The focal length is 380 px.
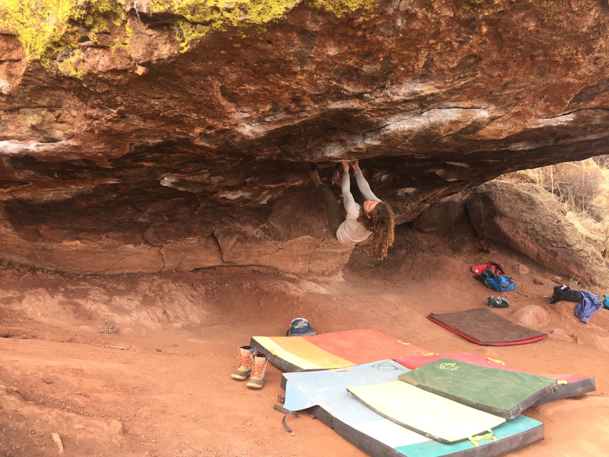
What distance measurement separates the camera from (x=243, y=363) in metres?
3.26

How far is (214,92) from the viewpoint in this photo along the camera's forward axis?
2545 millimetres

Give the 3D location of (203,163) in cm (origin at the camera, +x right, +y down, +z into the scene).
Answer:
(-94, -61, 357)

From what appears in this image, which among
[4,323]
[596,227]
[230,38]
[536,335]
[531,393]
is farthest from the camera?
[596,227]

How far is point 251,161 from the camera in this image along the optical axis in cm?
376

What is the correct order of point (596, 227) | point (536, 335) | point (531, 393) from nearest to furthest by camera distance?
1. point (531, 393)
2. point (536, 335)
3. point (596, 227)

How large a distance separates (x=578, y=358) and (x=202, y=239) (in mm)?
4804

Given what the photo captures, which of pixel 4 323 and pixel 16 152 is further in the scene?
pixel 4 323

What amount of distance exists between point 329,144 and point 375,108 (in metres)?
0.68

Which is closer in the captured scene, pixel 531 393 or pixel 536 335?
pixel 531 393

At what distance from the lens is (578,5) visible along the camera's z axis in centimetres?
212

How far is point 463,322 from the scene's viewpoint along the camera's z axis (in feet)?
17.7

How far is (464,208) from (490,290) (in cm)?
199

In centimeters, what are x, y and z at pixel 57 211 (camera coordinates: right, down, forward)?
(-258, -17, 400)

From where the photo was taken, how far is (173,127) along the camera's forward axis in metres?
2.87

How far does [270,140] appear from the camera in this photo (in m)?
3.27

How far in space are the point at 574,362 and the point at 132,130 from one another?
5195mm

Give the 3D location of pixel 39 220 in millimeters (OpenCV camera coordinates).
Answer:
(-2764, -79, 4000)

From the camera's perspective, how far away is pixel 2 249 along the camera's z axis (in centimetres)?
404

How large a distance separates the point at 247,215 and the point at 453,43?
3.34m

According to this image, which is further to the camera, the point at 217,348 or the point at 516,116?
the point at 217,348

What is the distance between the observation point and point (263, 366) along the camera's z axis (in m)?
3.13

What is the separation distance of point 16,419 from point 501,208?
763 cm
